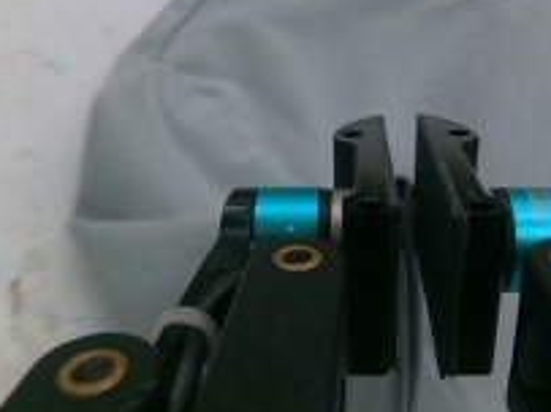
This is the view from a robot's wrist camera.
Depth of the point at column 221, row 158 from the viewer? Roughly 16.5 centimeters.
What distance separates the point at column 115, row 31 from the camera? Roughly 20.5 centimeters.
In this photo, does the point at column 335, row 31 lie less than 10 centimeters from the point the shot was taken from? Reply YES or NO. NO.
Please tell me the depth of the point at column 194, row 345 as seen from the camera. Roughly 6.8 centimeters.
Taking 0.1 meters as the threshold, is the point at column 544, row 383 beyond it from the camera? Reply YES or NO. NO.
